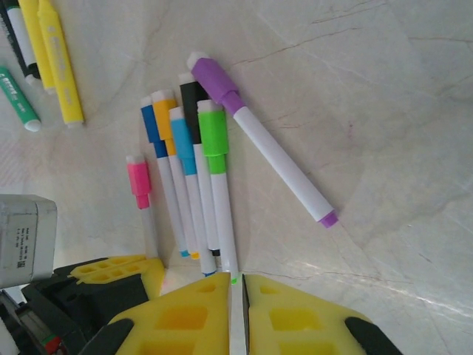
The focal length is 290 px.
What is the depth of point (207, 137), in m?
0.161
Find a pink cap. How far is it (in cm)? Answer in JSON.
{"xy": [137, 166], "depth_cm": 21.0}
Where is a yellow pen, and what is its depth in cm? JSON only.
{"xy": [53, 37], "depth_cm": 24.4}
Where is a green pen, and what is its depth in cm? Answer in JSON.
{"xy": [28, 117], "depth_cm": 31.6}
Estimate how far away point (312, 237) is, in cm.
15.0
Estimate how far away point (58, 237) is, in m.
0.373
